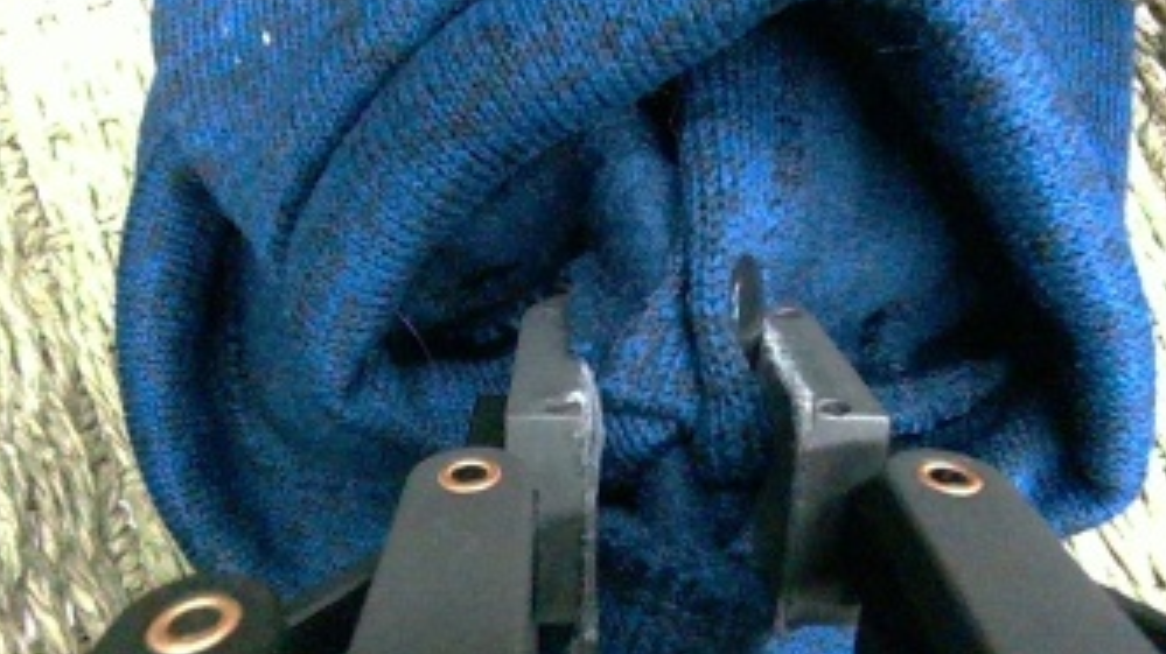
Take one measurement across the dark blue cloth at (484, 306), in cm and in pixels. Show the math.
Actual span ≈ 12.7 cm
Edge pixels: (120, 306), (1143, 306)
Span in pixels = 1143 − 120 = 1023 px
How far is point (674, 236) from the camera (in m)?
0.09
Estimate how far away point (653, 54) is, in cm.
7.3
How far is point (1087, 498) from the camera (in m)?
0.10
